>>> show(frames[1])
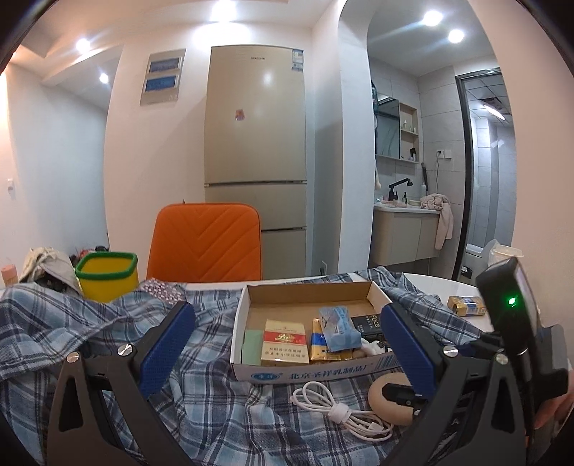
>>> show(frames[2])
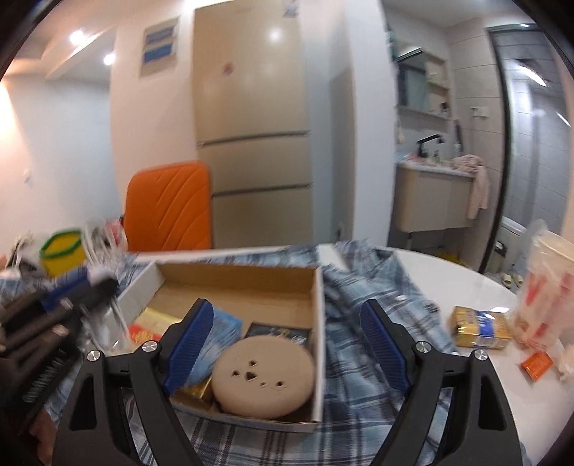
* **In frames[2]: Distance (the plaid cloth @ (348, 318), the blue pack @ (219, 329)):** 0.135 metres
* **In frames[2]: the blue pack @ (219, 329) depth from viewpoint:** 0.180 metres
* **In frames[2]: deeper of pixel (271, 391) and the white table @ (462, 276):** The white table @ (462, 276)
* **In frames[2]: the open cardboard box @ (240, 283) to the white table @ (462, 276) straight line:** 0.368 metres
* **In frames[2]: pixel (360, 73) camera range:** 0.825 metres
